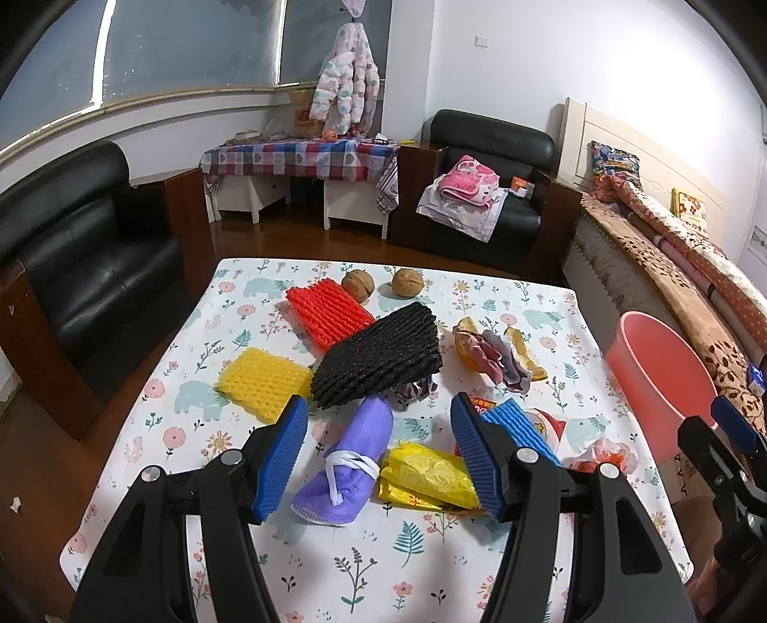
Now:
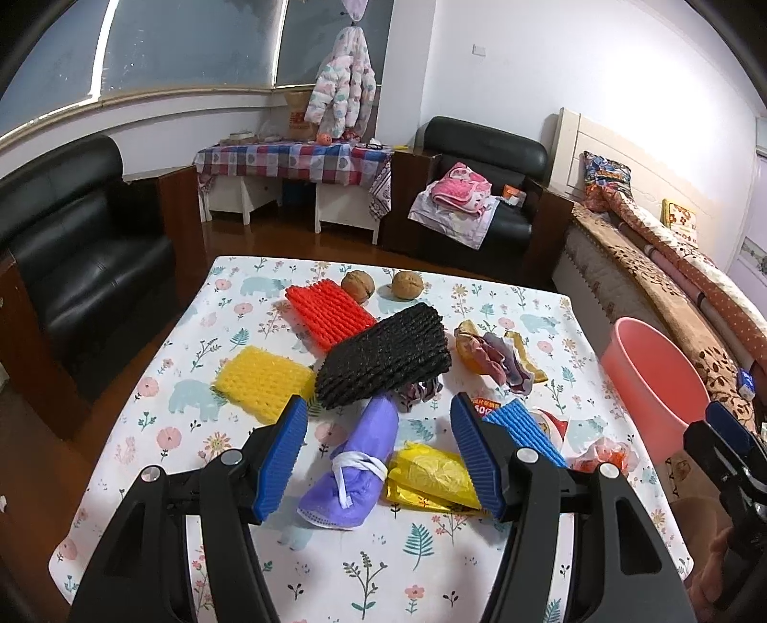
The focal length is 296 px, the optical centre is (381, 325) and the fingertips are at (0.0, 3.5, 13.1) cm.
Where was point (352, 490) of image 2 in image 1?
[343, 488]
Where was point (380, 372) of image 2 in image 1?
[372, 373]
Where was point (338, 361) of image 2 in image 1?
[333, 361]
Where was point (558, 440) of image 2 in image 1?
[555, 440]
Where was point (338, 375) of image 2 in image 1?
[332, 376]
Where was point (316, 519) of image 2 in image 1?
[308, 515]
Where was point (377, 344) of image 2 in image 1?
[371, 344]
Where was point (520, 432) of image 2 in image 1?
[516, 431]
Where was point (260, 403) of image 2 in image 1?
[260, 403]
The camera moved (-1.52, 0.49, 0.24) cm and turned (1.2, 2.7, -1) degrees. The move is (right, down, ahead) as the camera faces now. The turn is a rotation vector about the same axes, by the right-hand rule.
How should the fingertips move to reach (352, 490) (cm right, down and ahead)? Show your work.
Same point in image 1: (343, 488)
Lens distortion: large, but it mostly cancels out here
With the camera's turn undone = (343, 488) rotated by (-1.2, -2.7, 1) degrees = (325, 497)
Shift in x = 325 − 352 = -27 px
Pixels from centre = 325 − 381 = -56 px
Depth = (focal length × move right − pixels from centre × move ahead) ÷ shift = (296 × (-1.52) − (-56) × 0.24) ÷ (-27) = (-449.92 − (-13.44)) ÷ (-27) = -436.48 ÷ (-27) = 16.2 cm
Right of the camera ≈ -1.8 cm
Down from the camera ≈ 10.2 cm
From the fingertips = (right, down, depth) − fingertips = (-1.8, 10.2, 16.2) − (0.0, 3.5, 13.1) = (-1.8, 6.7, 3.1) cm
Between the fingers? no
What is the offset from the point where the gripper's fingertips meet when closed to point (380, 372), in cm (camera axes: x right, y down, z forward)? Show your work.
Same point in image 1: (372, 373)
Lens distortion: small
With the camera's turn undone = (372, 373) rotated by (-1.2, -2.7, 1) degrees = (357, 379)
Shift in x = 357 − 380 = -23 px
Pixels from centre = 357 − 381 = -24 px
Depth = (focal length × move right − pixels from centre × move ahead) ÷ shift = (296 × (-1.52) − (-24) × 0.24) ÷ (-23) = (-449.92 − (-5.76)) ÷ (-23) = -444.16 ÷ (-23) = 19.3 cm
Right of the camera = (x − centre x) × depth ÷ focal length = (380 − 381) × 19.3 ÷ 296 = -0.1 cm
Down from the camera = (y − centre y) × depth ÷ focal length = (372 − 325) × 19.3 ÷ 296 = 3.1 cm
From the fingertips = (right, down, depth) − fingertips = (-0.1, 3.1, 19.3) − (0.0, 3.5, 13.1) = (-0.1, -0.4, 6.2) cm
Between the fingers? no
